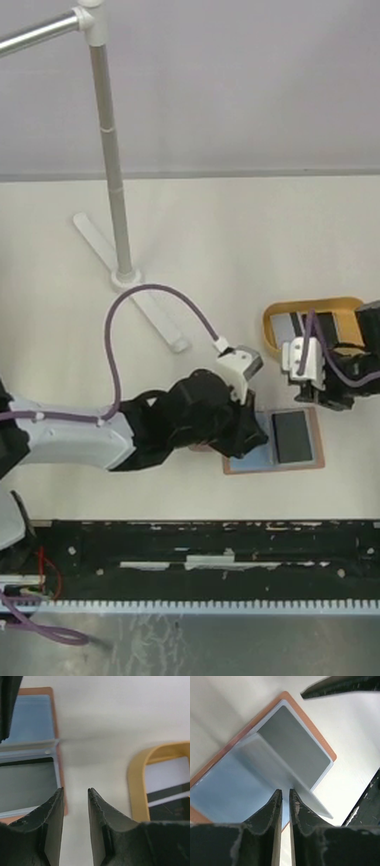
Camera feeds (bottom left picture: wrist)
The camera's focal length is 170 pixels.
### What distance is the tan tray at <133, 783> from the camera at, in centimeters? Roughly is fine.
around 22 cm

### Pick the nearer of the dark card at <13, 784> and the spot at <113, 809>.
the spot at <113, 809>

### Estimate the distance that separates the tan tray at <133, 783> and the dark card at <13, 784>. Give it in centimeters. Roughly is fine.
around 14 cm

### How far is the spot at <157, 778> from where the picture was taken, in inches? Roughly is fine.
around 9 in

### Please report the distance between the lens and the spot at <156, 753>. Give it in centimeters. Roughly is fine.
around 23 cm

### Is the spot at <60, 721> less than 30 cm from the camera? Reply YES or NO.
YES

